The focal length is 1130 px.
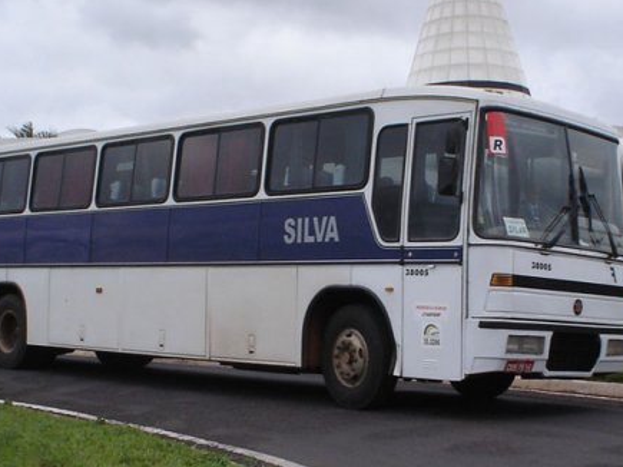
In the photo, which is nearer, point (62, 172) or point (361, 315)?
point (361, 315)

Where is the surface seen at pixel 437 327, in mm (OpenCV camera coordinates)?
(1229, 916, 11129)

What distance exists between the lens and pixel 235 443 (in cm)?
982

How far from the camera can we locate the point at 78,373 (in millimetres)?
17331

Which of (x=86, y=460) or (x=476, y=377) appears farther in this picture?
(x=476, y=377)

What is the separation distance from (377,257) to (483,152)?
1549 mm

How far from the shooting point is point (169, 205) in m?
14.5

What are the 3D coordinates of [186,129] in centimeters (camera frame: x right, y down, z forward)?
(-160, -133, 1451)

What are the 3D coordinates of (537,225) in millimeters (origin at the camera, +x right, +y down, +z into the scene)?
(2236, -78, 11322)

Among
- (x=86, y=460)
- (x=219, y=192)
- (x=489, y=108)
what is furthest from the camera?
(x=219, y=192)

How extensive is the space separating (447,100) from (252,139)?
2.83 metres

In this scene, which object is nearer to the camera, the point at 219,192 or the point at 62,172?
the point at 219,192

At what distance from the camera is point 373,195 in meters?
11.9

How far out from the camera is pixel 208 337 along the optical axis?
1380 cm

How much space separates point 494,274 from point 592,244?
1540 mm

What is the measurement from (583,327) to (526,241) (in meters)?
1.21

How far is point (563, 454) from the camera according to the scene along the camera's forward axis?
9034 millimetres

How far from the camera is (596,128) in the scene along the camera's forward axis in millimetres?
12526

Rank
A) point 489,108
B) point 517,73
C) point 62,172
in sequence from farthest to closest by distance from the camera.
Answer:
point 517,73 → point 62,172 → point 489,108

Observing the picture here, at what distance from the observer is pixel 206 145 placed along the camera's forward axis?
1413 centimetres

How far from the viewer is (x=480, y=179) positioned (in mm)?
11145

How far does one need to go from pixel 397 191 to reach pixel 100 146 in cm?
581

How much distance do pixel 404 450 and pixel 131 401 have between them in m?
4.66
